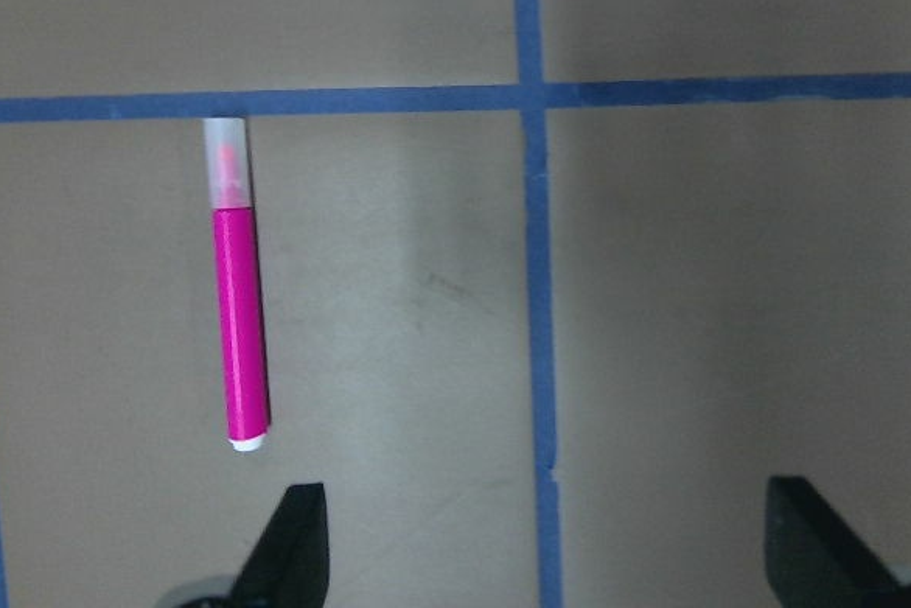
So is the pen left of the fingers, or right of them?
left
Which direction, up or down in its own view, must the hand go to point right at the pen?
up
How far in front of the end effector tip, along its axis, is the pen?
12.5 cm
